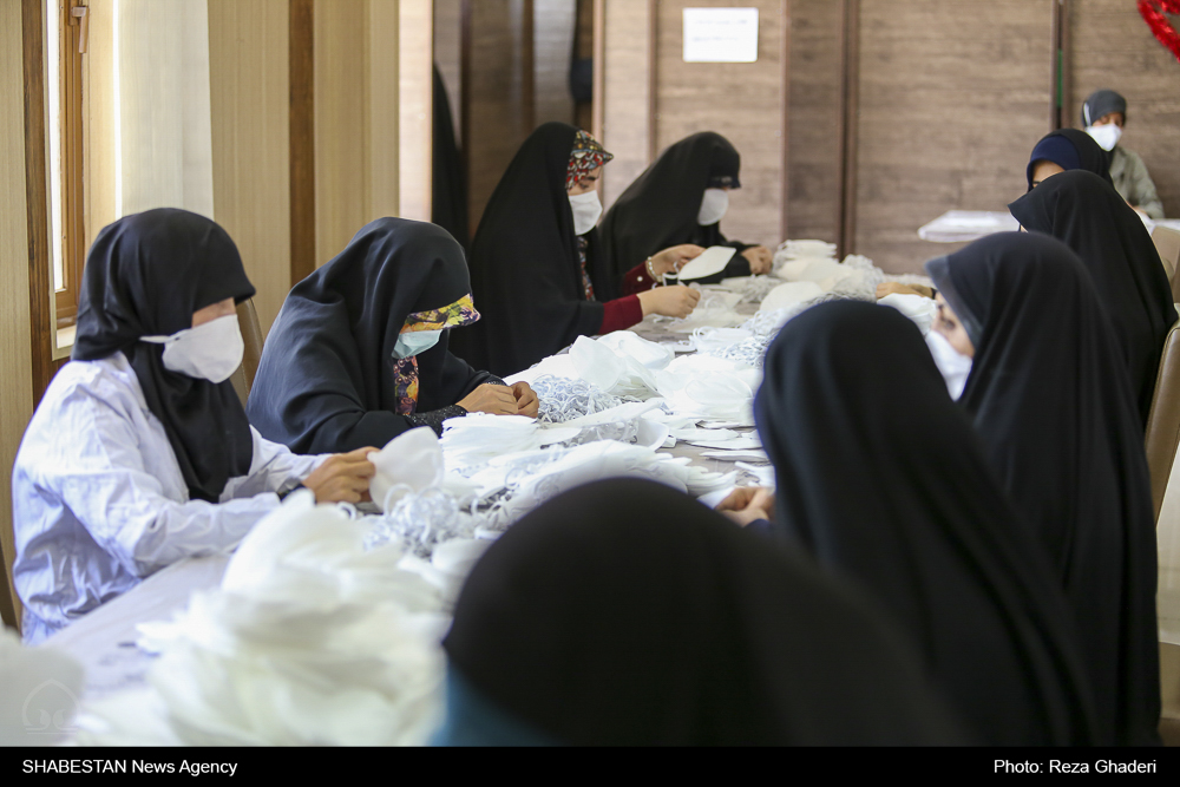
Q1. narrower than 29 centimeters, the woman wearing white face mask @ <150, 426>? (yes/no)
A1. No.

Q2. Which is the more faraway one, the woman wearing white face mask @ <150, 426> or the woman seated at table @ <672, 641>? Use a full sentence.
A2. Of the woman wearing white face mask @ <150, 426> and the woman seated at table @ <672, 641>, the more distant from the viewpoint is the woman wearing white face mask.

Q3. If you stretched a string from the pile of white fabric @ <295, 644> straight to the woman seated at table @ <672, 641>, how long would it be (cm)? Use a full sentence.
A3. The distance from the pile of white fabric @ <295, 644> to the woman seated at table @ <672, 641> is 42 centimeters.

